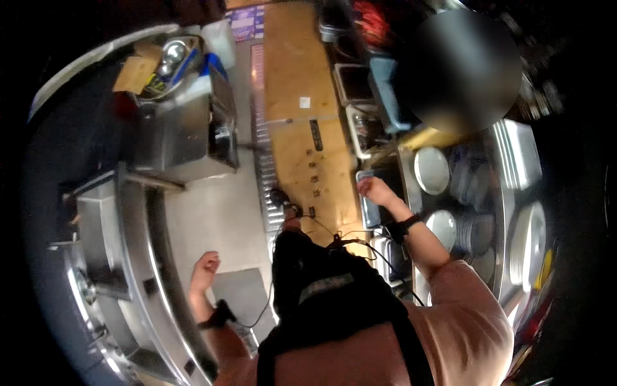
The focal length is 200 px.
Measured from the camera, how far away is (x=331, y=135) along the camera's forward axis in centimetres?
147.2

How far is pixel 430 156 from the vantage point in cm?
85.5

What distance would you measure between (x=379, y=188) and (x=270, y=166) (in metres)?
1.074

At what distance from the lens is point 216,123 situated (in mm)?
1208

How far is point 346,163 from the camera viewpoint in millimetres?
1454

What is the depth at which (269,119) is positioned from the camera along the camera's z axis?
146.2 cm

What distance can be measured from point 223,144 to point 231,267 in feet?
2.882

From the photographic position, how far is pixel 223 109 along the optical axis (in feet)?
4.040

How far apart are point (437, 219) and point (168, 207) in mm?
1701

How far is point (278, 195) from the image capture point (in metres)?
1.395

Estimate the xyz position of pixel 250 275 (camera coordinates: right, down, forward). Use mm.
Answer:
(-513, 607, 1306)

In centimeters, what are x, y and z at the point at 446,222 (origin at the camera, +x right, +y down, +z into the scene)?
(55.5, 12.8, 73.5)

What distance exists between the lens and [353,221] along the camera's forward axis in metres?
1.349

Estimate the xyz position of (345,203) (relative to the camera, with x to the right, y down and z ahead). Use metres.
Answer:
(0.177, 0.071, 1.365)

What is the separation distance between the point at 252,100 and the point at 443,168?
1.633 metres

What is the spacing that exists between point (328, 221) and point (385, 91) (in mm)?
912

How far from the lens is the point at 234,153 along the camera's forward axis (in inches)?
49.96
